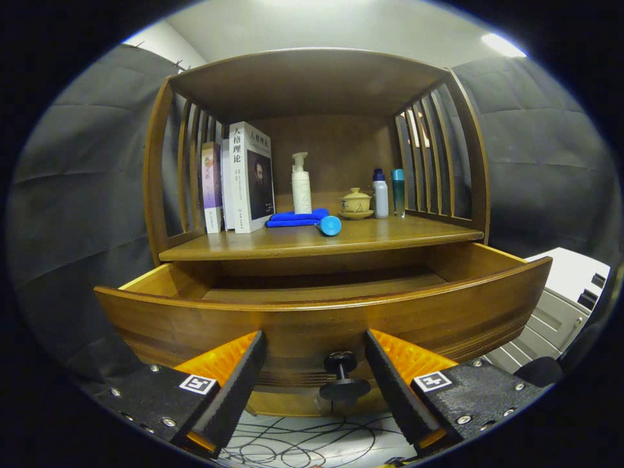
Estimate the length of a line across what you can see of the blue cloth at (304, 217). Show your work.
True span ≈ 13.6 cm
Edge pixels: (266, 222), (328, 215)
Span in pixels = √((328 - 266)² + (222 - 215)²) = 62 px
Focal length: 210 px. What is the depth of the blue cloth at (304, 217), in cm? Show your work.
Distance from the camera = focal length × true span / span in pixels = 210 × 13.6 / 62 = 46.1 cm
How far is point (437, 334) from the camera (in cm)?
14.1
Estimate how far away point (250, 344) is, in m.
0.115
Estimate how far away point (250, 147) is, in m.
0.387
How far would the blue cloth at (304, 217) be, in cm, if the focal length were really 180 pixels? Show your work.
Distance from the camera = focal length × true span / span in pixels = 180 × 13.6 / 62 = 39.5 cm
